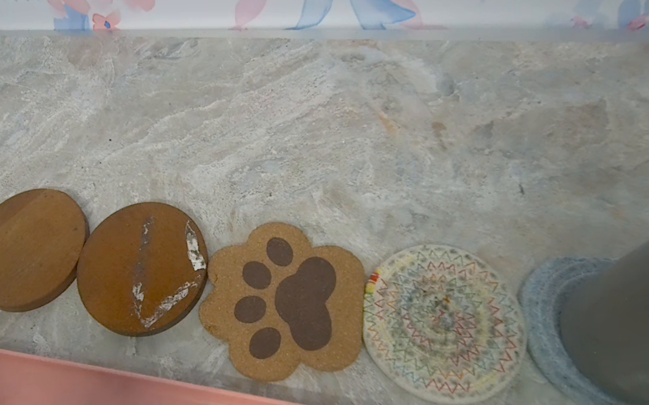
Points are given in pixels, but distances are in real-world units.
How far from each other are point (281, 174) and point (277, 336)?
0.468ft

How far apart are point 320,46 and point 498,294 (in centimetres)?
28.8

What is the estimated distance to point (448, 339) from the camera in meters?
0.31

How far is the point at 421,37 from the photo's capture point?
47.8 centimetres

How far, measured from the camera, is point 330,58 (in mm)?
459

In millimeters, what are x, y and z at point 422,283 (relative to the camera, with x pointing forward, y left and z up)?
(330, -69, -58)

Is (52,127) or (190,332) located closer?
(190,332)

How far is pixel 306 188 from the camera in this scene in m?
0.38

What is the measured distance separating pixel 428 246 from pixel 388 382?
104mm

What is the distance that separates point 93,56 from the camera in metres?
0.45

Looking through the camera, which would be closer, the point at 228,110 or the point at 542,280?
the point at 542,280

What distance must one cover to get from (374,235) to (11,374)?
30.8 cm

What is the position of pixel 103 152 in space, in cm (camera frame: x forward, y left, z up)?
(37.9, 21.9, 4.8)

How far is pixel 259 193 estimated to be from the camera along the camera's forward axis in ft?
1.21

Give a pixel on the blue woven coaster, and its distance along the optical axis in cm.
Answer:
(550, 304), 32.9 cm

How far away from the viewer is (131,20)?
47.6cm

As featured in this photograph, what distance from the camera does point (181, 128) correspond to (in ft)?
1.31

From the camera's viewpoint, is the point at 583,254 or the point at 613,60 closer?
the point at 583,254
